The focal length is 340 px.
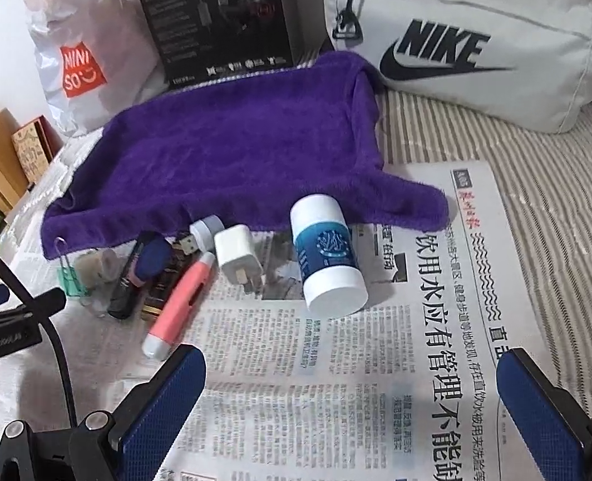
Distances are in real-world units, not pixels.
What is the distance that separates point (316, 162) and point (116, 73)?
370 mm

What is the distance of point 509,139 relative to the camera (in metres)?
0.275

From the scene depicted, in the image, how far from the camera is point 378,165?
0.227 m

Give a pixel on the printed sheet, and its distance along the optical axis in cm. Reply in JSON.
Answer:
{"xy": [374, 427], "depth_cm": 15.4}

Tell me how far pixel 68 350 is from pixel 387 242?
272mm

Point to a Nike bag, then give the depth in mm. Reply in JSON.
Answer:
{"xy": [484, 39], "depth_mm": 243}

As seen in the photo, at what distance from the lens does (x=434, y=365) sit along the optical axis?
0.541 feet

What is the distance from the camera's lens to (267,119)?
0.357 metres

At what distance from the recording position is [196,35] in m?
0.424

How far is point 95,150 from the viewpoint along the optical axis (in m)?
0.367

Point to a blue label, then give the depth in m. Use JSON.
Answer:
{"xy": [328, 261], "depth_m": 0.191}

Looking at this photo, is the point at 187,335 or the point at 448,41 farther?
the point at 448,41

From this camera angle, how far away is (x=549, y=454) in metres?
0.055

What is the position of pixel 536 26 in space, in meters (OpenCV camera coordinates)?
(0.205, -0.199, 0.206)

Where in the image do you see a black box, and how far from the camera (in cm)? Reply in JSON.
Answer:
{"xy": [220, 6], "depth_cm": 38.5}

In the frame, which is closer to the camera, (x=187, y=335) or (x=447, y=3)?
(x=187, y=335)

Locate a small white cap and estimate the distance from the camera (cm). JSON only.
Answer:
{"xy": [207, 228], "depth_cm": 24.8}

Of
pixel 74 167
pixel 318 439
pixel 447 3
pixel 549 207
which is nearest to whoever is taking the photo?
pixel 318 439

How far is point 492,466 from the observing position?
126mm

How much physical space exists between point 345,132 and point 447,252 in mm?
159

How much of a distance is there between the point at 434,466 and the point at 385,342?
0.077 metres

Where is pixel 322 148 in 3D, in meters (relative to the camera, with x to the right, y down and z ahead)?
(0.023, -0.084, 0.304)

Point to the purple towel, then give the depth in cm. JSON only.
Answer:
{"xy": [233, 150], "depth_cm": 33.3}
